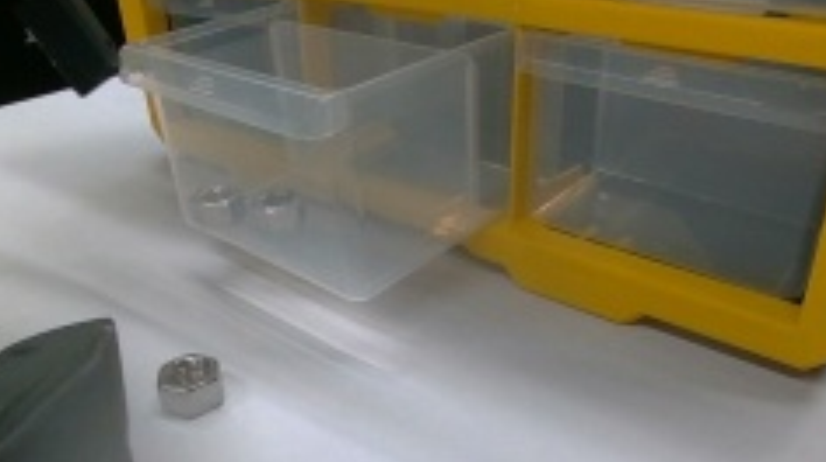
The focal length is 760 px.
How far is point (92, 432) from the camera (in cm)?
7.5
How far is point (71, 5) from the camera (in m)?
0.283
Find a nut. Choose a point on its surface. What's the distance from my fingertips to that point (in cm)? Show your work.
Where the fingertips would meet: pixel (486, 337), depth ≈ 11.2 cm
Nut: pixel (190, 386), depth ≈ 25.5 cm
Forward = object depth - fingertip depth = 25.5 - 11.2 = 14.3 cm
Right of the fingertips ≈ -8.8 cm
Down from the fingertips ≈ 2.5 cm
Straight-line distance = √(forward² + right² + down²) = √(14.3² + (-8.8)² + 2.5²) = 17.0 cm
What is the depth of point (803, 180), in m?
0.243
